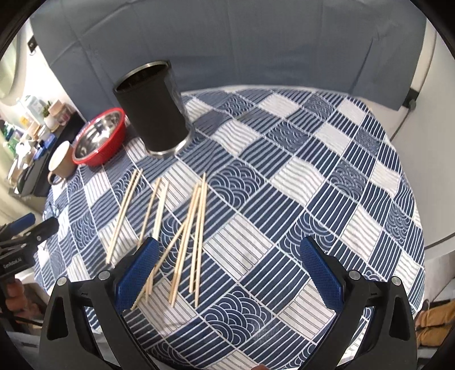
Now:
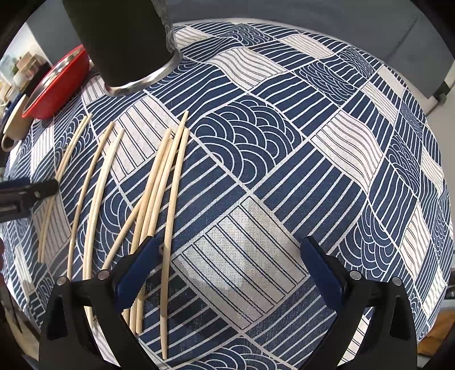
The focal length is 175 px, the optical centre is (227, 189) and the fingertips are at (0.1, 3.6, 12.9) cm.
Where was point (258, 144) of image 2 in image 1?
[241, 188]
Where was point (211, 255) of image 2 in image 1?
[221, 242]
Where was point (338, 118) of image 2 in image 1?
[290, 163]
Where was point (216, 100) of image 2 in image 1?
[219, 164]
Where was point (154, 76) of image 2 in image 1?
[180, 146]
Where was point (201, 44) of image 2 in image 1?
[205, 118]
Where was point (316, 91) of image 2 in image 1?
[278, 147]
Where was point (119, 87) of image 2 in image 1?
[157, 152]
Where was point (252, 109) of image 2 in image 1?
[238, 168]
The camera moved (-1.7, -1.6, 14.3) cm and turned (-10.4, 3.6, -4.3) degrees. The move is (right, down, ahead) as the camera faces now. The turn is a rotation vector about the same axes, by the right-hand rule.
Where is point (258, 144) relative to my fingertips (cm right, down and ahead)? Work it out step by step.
In image 1: (241, 188)
Lens distortion: small
Corrected for the turn = (241, 188) rotated by (10.4, -3.6, 4.3) degrees = (231, 157)
Disparity in x = 231 - 258 = -27 px
Pixels from centre = 231 - 227 = 4 px
Depth = (focal length × move right - pixels from centre × move ahead) / disparity = (175 × (-1.7) - 4 × 14.3) / (-27) = (-297.5 - 57.2) / (-27) = -354.7 / (-27) = 13.1 cm
Right of the camera ≈ 2.5 cm
Down from the camera ≈ -3.5 cm
From the fingertips = (right, down, depth) - fingertips = (2.5, -3.5, 13.1) - (0.1, 3.6, 12.9) = (2.4, -7.1, 0.2) cm
Between the fingers? no
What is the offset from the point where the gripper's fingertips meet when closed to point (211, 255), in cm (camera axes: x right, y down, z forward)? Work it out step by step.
In image 1: (221, 242)
Lens distortion: small
Corrected for the turn = (221, 242) rotated by (10.4, -3.6, 4.3) degrees = (208, 208)
Disparity in y = 208 - 255 = -47 px
Pixels from centre = 208 - 189 = 19 px
Depth = (focal length × move down - pixels from centre × move ahead) / disparity = (175 × (-1.6) - 19 × 14.3) / (-47) = (-280 - 271.7) / (-47) = -551.7 / (-47) = 11.7 cm
Right of the camera ≈ -1.1 cm
Down from the camera ≈ 4.7 cm
From the fingertips = (right, down, depth) - fingertips = (-1.1, 4.7, 11.7) - (0.1, 3.6, 12.9) = (-1.2, 1.1, -1.2) cm
Between the fingers? yes
